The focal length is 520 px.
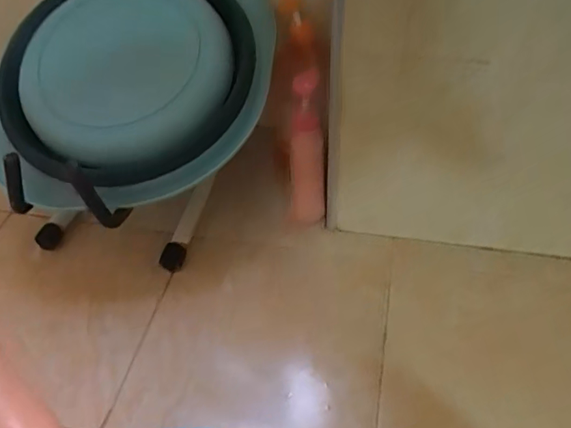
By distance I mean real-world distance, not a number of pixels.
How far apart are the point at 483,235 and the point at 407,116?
19.6cm

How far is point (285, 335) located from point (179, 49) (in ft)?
1.505

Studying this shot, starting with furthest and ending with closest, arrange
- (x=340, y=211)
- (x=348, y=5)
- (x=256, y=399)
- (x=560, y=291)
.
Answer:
(x=340, y=211) > (x=560, y=291) > (x=256, y=399) > (x=348, y=5)

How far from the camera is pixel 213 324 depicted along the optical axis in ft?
2.172

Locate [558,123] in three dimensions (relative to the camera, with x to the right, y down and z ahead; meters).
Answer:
(0.303, -0.101, 0.572)

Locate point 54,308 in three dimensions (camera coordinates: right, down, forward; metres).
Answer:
(-0.322, 0.132, 0.717)

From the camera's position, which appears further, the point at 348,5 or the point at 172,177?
the point at 172,177

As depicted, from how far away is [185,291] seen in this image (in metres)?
0.700

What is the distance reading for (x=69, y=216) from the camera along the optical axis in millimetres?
779

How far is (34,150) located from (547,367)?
2.162ft

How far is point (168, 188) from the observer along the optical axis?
621 mm

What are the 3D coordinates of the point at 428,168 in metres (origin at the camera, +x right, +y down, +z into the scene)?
(0.184, -0.059, 0.667)

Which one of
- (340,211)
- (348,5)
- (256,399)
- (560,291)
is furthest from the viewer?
(340,211)

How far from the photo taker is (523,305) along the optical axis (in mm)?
649

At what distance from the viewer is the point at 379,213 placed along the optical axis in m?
0.735

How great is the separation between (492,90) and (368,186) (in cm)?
21.8

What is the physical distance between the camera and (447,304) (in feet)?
2.148

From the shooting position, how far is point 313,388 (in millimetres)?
599

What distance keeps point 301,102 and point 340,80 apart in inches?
2.56

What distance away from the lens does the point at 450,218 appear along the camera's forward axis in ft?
2.272

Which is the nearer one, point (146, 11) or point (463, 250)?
point (463, 250)

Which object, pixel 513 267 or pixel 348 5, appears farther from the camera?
pixel 513 267

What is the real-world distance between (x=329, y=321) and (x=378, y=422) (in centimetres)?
13.5
